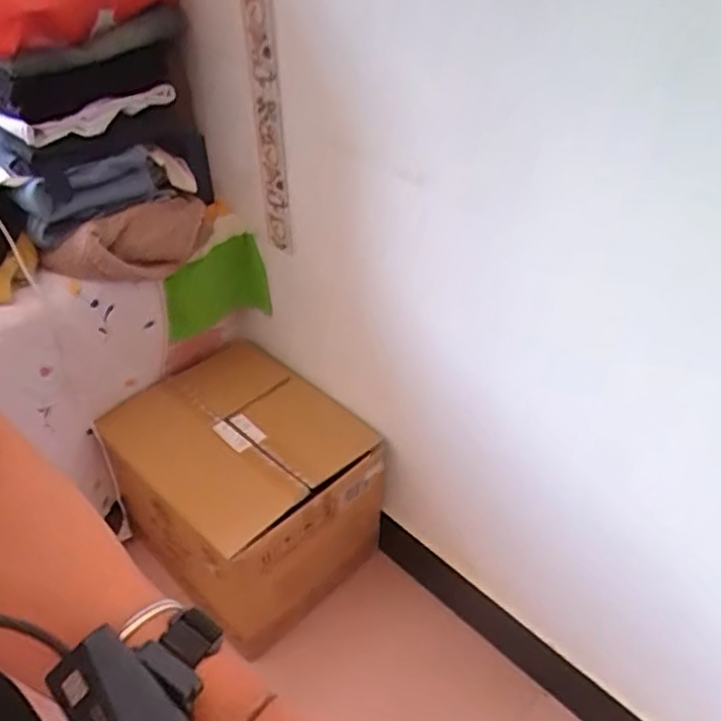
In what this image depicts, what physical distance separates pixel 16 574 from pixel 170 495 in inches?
31.40

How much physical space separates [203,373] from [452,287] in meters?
0.56

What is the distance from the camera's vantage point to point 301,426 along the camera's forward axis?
1157 millimetres

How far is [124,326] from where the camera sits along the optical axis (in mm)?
1096

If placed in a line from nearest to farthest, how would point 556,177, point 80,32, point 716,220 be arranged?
point 716,220, point 556,177, point 80,32

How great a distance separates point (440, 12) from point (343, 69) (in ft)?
1.07

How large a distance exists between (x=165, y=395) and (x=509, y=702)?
0.82 m

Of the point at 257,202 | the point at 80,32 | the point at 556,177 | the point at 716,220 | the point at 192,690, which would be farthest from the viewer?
the point at 257,202

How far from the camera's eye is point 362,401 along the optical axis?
4.044ft

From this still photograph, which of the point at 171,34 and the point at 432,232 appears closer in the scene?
the point at 432,232

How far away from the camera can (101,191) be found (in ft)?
3.24

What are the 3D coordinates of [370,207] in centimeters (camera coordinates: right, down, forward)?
(1.5, -22.7, 96.9)

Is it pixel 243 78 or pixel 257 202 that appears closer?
pixel 243 78

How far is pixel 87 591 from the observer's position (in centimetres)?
32.0

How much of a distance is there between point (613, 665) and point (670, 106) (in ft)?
3.10

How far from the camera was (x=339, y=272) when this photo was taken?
112.2 centimetres

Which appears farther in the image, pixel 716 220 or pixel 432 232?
pixel 432 232

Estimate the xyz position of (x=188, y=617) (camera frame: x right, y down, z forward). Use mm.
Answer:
(-87, 129, 329)

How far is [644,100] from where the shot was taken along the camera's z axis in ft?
0.98

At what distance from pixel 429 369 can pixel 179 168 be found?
552 mm

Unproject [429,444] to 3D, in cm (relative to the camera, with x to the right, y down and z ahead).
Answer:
(12.1, 14.7, 114.3)

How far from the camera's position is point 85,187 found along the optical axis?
3.182 feet

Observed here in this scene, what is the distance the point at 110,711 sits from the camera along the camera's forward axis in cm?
26.5
